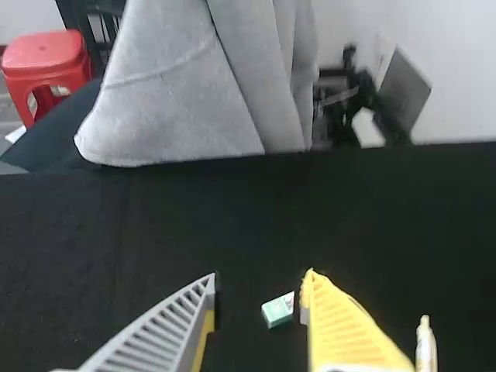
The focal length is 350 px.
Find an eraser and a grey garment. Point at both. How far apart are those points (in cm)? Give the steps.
Eraser: pixel (277, 310), depth ≈ 28.8 cm
Grey garment: pixel (201, 78), depth ≈ 33.2 cm
Difference across the image ≈ 21.3 cm
Depth difference = 33.2 − 28.8 = 4.4 cm
Straight-line distance = √(difference across the image² + depth difference²) = √(21.3² + 4.4²) = 21.7 cm
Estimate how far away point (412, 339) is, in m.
0.282
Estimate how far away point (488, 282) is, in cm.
30.6
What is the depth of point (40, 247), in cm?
33.0
